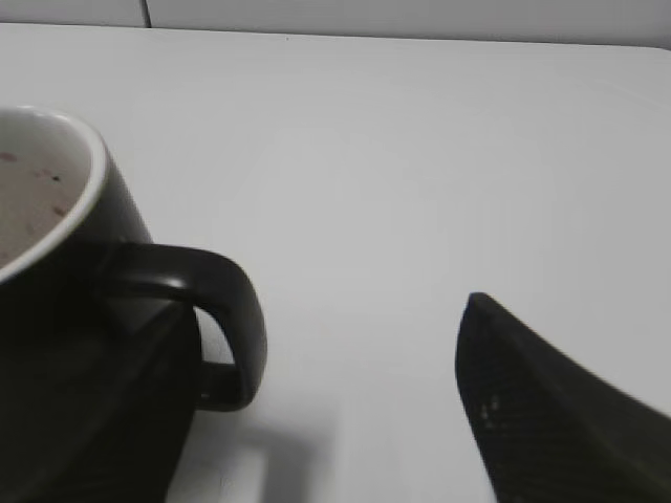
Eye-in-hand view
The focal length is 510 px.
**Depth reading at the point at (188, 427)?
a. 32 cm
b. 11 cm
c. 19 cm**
b

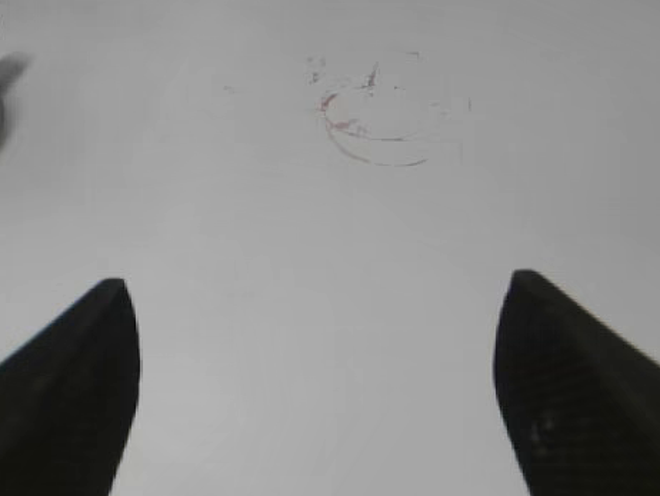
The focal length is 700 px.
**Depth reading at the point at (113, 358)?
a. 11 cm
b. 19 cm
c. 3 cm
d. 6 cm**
a

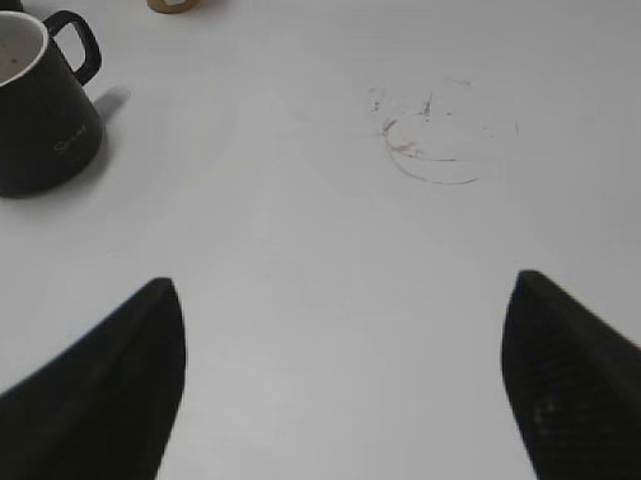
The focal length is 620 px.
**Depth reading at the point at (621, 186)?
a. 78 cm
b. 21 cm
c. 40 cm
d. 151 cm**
c

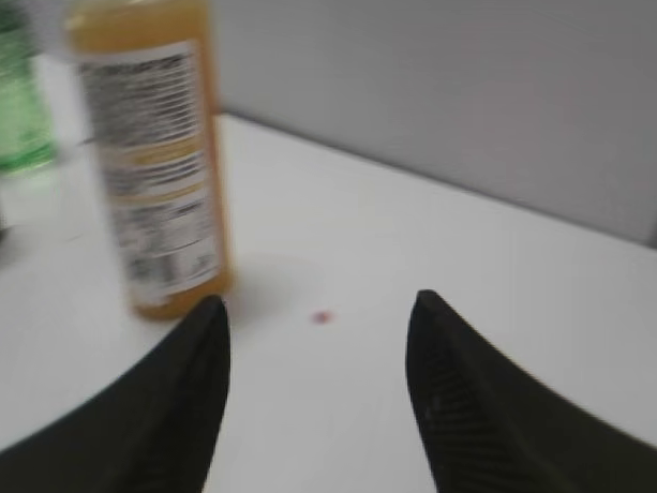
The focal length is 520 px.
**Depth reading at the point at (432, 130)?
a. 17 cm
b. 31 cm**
b

